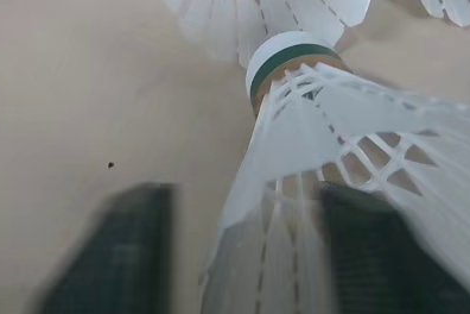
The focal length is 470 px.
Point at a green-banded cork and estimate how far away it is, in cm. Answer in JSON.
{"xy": [291, 50], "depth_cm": 13.0}
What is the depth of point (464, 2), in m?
0.15
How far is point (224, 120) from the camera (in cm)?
14.5
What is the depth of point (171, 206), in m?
0.09
